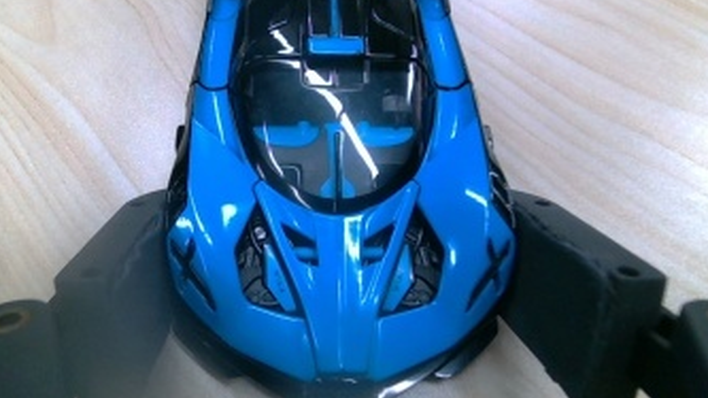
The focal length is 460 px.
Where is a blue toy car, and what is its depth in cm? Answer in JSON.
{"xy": [341, 222], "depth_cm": 7.7}
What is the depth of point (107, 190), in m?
0.118
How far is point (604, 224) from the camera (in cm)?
11.2
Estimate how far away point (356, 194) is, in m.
0.079
